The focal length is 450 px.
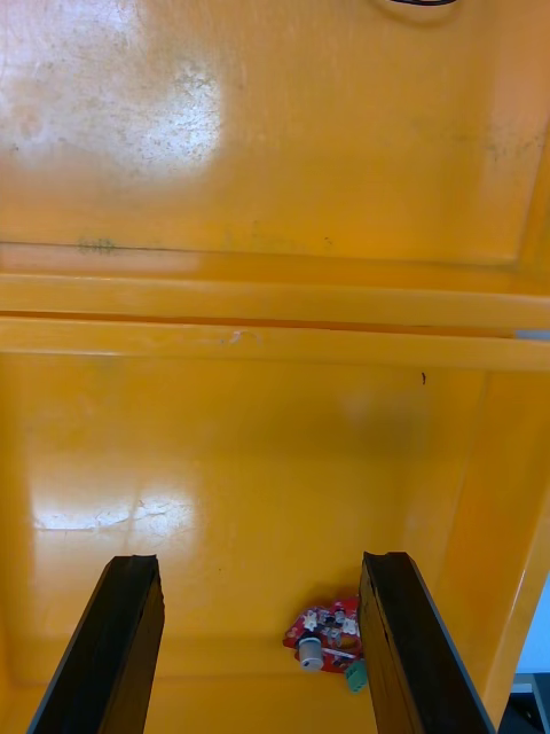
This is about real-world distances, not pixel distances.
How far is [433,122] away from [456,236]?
0.195 feet

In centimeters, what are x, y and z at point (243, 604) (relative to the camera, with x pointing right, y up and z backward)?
(-1.4, -17.3, -31.0)

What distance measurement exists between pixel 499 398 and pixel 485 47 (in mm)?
184

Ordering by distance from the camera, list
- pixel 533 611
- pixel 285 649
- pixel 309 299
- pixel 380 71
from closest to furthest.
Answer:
pixel 309 299 < pixel 380 71 < pixel 533 611 < pixel 285 649

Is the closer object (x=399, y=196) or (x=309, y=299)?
(x=309, y=299)

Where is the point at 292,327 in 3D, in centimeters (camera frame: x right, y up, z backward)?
(1.2, 1.2, -18.8)

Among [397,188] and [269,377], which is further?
[269,377]

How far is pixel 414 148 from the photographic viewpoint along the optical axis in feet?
0.747

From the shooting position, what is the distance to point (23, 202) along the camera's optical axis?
8.67 inches

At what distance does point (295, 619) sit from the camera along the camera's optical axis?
31.9 cm

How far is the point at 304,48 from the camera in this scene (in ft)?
0.687

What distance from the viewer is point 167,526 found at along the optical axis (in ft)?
0.935

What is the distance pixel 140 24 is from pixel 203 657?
388 mm

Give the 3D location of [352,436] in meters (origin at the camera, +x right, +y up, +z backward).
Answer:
(0.054, -0.049, -0.276)

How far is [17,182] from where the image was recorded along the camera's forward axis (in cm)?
21.7

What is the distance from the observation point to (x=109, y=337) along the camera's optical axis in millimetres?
181

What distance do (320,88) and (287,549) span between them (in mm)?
271

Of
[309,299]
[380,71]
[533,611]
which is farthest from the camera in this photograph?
[533,611]

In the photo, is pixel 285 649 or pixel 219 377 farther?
pixel 285 649

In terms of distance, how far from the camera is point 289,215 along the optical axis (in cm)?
23.3

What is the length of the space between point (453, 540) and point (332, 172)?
249 millimetres

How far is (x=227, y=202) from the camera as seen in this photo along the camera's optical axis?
0.228m

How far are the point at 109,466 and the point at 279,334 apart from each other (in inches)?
5.86
